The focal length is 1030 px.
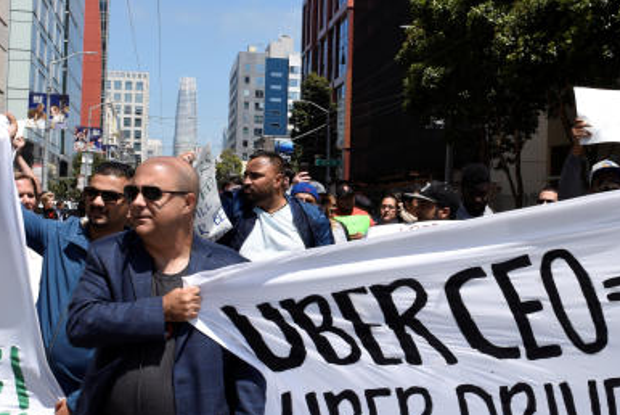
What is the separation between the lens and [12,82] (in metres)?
61.9

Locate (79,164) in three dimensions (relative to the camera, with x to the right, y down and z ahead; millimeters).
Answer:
(-14398, -2686, 66472)

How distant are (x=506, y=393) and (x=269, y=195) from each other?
2.78m

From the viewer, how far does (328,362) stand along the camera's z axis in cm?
355

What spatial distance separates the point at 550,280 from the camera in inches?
130

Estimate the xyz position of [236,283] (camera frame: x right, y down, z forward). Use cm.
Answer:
(-24, 26, 350)

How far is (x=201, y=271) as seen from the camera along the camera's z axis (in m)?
3.53

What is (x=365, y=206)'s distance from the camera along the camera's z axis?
32.4ft

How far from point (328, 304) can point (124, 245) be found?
28.1 inches

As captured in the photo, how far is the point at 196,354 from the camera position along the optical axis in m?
3.35

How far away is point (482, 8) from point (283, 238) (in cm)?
1914

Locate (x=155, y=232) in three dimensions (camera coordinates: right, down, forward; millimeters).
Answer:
(-500, 81, 3420)

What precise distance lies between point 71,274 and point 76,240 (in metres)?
0.16

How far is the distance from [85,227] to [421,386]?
2162mm

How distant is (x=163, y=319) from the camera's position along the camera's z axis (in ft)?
10.5

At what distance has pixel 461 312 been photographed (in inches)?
135

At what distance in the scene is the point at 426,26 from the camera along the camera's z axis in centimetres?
2749
